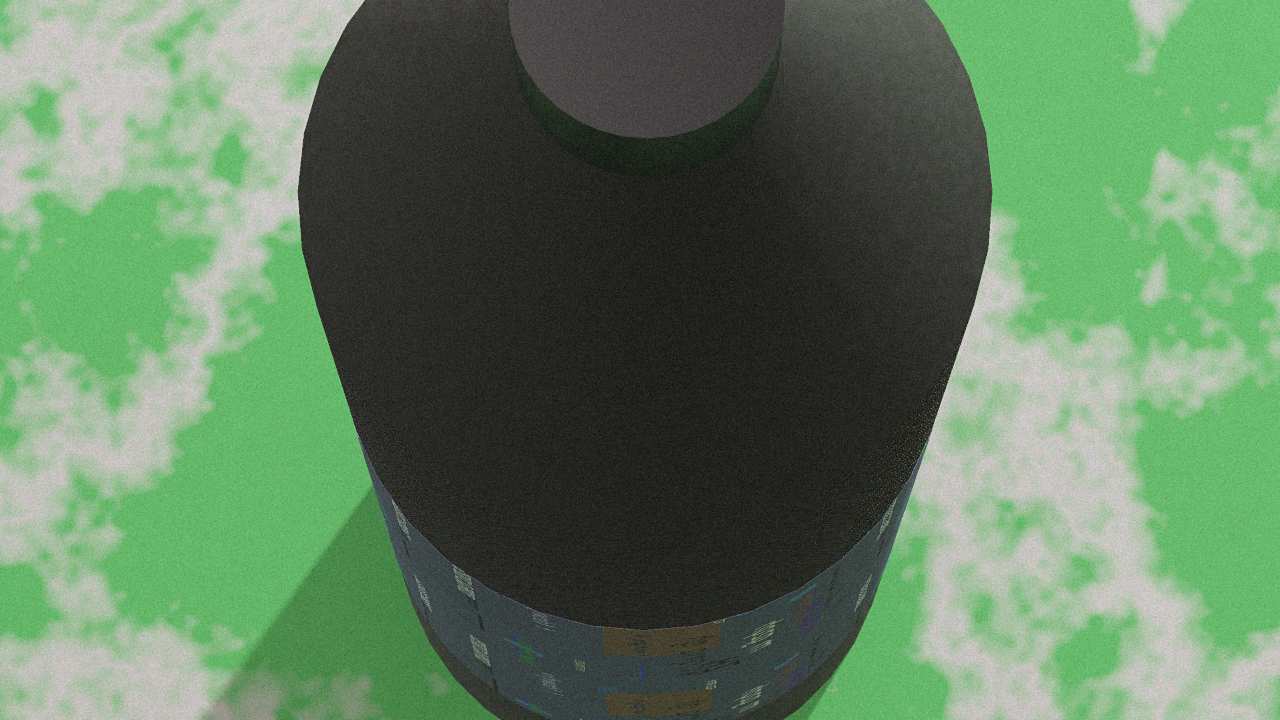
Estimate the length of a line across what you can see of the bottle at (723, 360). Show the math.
Real size ≈ 7.8 cm
Opposite edges: (334, 360), (954, 360)
Apparent size = 954 − 334 = 620 px
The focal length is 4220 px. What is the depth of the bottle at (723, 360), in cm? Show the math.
Distance from the camera = focal length × real size / apparent size = 4220 × 7.8 / 620 = 53.1 cm
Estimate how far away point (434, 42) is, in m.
0.505
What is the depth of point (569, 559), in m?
0.550
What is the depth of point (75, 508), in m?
0.761
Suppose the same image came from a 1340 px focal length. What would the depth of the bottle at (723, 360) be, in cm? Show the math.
Distance from the camera = focal length × real size / apparent size = 1340 × 7.8 / 620 = 16.9 cm
